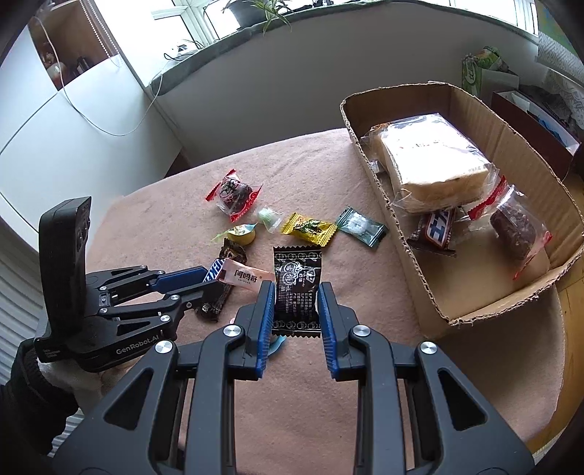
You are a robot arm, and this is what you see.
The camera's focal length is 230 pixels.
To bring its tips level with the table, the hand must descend 5.2 cm.
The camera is 17.3 cm above the table.
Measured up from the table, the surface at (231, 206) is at 1.8 cm.
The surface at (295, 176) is 0.0 cm above the table.
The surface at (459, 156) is 5.8 cm above the table.
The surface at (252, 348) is 9.8 cm above the table.
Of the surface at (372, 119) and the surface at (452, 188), the surface at (372, 119) is lower.
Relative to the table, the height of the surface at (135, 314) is 7.8 cm.
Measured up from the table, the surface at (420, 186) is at 5.4 cm.
